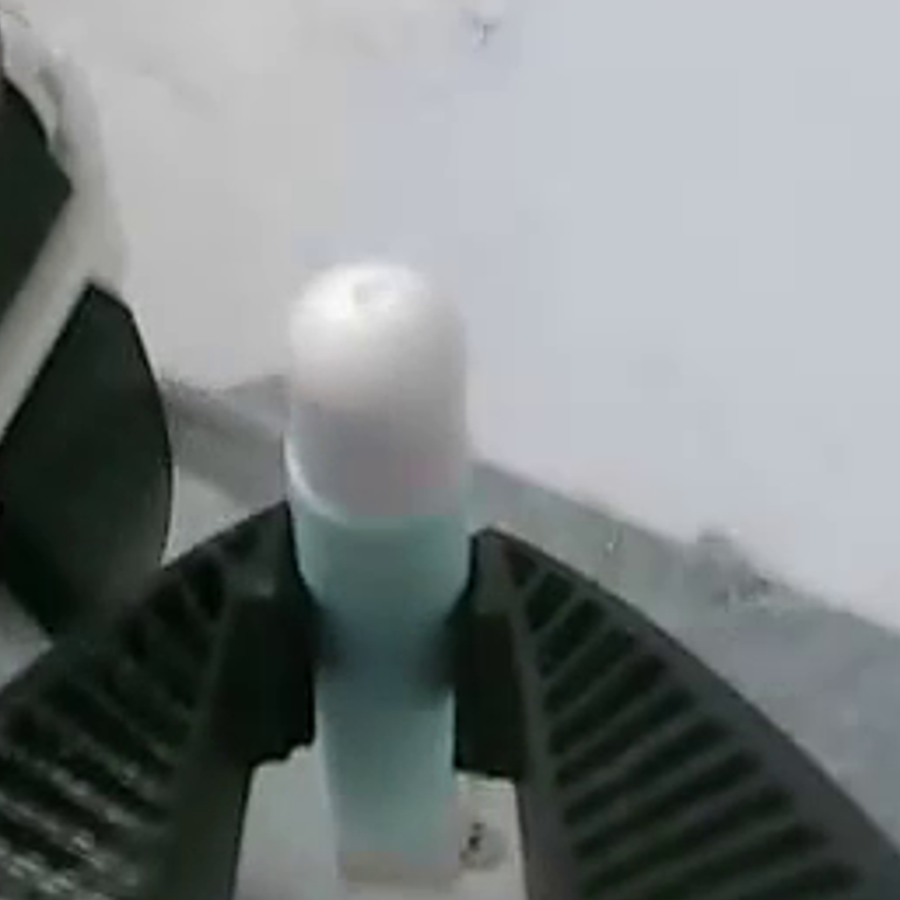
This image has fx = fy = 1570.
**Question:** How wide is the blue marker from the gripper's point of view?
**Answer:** 12 mm.

